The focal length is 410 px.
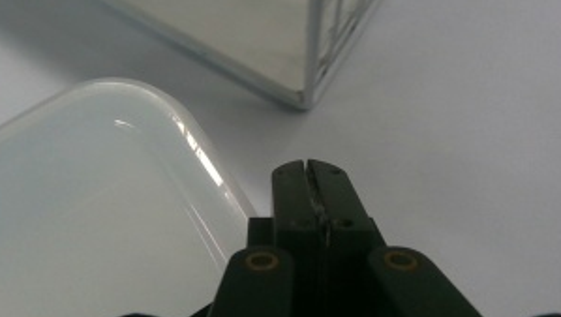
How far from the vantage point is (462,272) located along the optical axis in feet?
0.542

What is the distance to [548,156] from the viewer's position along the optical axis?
17.5 cm

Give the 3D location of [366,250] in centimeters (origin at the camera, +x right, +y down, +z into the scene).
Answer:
(1.7, 1.8, 7.9)

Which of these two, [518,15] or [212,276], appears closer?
[212,276]

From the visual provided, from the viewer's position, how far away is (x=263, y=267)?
0.235 ft

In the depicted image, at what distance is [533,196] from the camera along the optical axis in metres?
0.172

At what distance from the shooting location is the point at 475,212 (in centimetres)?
17.1

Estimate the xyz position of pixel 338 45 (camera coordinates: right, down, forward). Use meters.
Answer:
(0.026, -0.050, 0.183)

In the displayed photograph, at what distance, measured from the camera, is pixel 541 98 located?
0.594 ft

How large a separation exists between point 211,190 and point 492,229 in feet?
0.390

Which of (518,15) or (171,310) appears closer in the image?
(171,310)

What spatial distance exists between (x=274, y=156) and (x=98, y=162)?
0.259 feet

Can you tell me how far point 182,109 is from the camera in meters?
0.187

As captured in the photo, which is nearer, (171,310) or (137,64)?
(171,310)

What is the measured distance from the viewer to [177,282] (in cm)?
16.6

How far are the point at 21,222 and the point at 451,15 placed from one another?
0.215 m

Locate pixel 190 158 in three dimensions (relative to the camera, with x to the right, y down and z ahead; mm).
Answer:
(-40, 0, 180)

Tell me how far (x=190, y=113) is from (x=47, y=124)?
6.6 centimetres

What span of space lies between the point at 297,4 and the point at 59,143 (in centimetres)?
12.4

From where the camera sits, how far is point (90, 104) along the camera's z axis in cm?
18.8

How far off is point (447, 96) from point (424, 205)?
0.050 metres
